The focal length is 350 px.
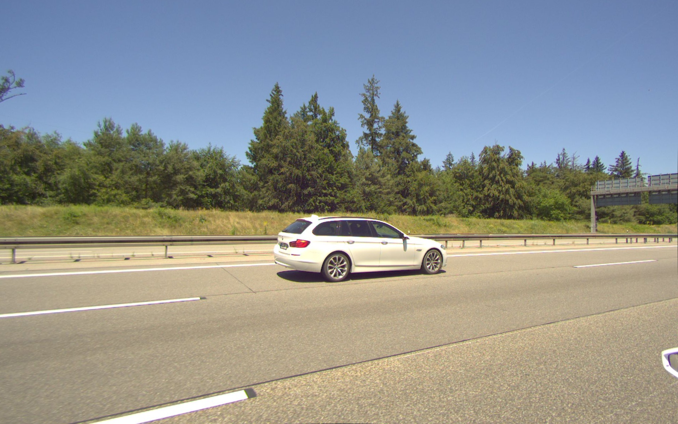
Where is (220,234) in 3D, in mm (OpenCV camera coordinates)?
(-2398, 374, 6884)

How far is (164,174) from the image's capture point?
166ft

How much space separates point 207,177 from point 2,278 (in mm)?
55993

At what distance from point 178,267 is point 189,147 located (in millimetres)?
53889

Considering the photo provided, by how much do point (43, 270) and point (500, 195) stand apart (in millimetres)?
76418

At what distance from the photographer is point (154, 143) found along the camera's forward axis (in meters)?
50.1

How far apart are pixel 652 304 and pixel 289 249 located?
6.88 meters

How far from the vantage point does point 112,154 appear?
150 ft

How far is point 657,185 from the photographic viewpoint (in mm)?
55914

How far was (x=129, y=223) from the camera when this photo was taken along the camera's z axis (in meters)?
30.2

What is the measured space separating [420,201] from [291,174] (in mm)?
30462

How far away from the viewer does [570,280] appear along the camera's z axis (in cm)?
854

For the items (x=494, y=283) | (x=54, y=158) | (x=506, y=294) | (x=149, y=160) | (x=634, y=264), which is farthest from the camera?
(x=149, y=160)

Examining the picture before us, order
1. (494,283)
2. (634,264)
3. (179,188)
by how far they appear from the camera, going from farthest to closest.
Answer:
(179,188) > (634,264) > (494,283)

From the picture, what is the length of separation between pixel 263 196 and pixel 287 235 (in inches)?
1826

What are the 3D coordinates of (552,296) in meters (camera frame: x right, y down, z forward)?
(4.05, 1.51, 6.69)

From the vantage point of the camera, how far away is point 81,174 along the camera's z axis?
42.2m

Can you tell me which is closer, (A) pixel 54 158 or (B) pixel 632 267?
(B) pixel 632 267

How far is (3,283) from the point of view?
6.68 meters

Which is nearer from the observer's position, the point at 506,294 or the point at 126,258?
the point at 506,294

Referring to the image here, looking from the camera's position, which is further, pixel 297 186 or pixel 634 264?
pixel 297 186

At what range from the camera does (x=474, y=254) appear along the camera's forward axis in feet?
46.2

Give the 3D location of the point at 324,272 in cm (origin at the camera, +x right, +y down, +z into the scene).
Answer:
(-43, 140, 864)
